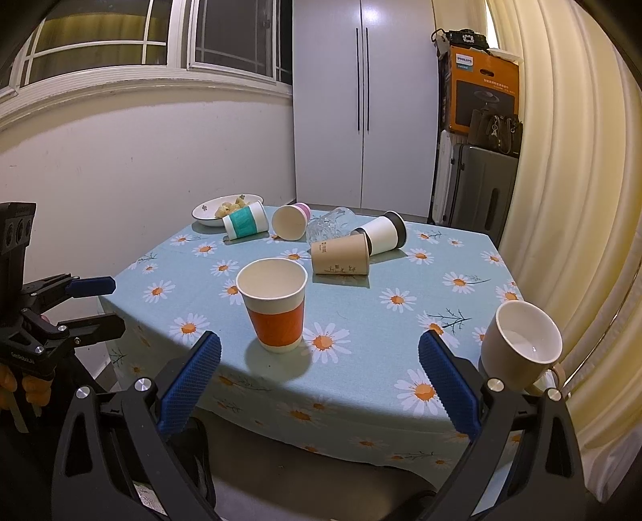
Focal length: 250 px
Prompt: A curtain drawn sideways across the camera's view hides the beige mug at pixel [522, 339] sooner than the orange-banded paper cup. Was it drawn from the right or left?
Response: right

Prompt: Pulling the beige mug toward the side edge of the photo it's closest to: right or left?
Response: right

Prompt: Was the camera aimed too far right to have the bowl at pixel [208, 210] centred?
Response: yes

